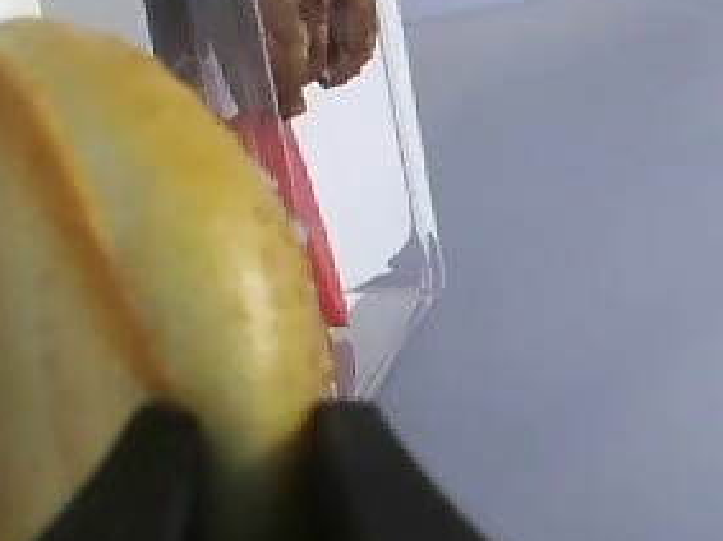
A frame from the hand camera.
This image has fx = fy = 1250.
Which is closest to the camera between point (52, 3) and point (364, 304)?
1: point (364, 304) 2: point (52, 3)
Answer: 2
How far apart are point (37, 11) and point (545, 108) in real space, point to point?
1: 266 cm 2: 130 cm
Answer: 2
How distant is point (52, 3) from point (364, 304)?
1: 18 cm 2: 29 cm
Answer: 1
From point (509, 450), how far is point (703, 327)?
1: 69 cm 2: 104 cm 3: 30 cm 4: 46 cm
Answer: 3
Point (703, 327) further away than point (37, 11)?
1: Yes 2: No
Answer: 1
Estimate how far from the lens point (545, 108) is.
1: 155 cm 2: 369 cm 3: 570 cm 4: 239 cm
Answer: 1
